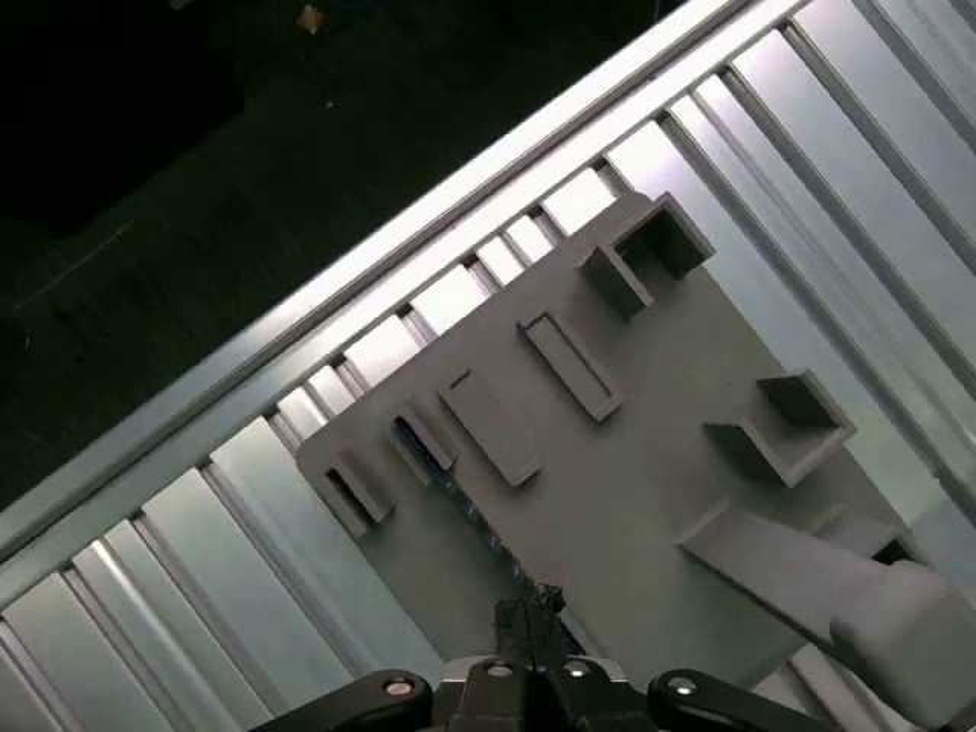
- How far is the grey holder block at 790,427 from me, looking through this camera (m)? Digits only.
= 0.276
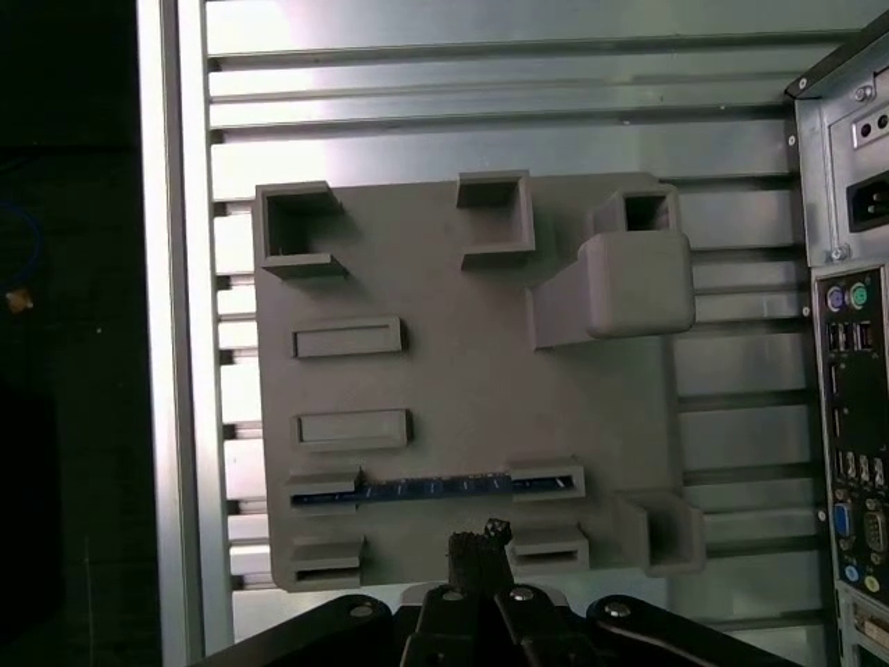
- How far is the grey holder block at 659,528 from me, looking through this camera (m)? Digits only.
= 0.265
